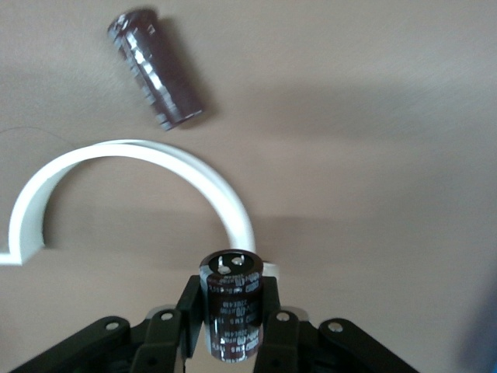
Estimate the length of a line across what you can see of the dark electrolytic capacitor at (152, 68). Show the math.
True span ≈ 2.6 cm
Edge pixels: (136, 77), (176, 56)
Span in pixels = √((176 - 136)² + (77 - 56)²) = 45 px
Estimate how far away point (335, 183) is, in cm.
20.7
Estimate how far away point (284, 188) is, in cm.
20.8
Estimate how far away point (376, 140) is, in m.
0.197
